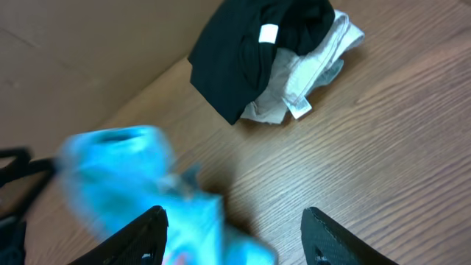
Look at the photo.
how far do I still have to push forward to be even with the black garment near (231,59)
=> Still 0.344 m.
How much left-right adjustment before the fingers are lined up with the small white neck tag near (268,29)?
=> About 0.052 m to the right, I think.
wrist view, how much up or down to line the jaws with the small white neck tag near (268,29)?
=> Just 0.062 m up.
If the end effector should aim straight at the black garment near (231,59), what in-plane move is needed?
=> Translate 0.006 m to the left and 0.014 m up.
Quick check: fingertips to the small white neck tag near (268,29), along the approach axis, how far?
=> 0.322 m or so.
